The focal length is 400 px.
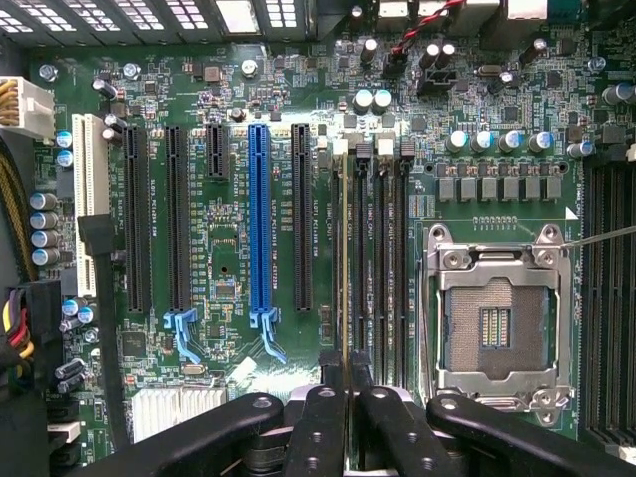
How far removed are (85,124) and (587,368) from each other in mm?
272

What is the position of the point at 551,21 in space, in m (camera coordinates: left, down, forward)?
(-0.115, -0.106, 0.193)

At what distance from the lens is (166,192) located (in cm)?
19.6

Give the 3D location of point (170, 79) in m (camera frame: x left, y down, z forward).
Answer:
(0.074, -0.079, 0.196)

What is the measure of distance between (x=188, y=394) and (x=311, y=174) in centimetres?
12.5

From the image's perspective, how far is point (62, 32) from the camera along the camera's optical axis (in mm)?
183

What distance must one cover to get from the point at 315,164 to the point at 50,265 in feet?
0.474

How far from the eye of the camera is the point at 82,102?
197 millimetres

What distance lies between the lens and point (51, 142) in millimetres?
196

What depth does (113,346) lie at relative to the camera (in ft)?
0.635

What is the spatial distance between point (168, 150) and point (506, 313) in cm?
18.5

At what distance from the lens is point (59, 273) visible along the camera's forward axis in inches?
7.84

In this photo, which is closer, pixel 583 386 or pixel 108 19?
pixel 108 19

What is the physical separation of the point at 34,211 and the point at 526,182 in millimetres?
242

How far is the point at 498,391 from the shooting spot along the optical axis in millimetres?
194

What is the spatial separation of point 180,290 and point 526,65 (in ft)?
0.670

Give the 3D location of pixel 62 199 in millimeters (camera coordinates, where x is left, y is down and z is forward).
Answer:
(129, -20, 197)

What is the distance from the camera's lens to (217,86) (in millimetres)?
196

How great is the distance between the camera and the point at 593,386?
0.644ft
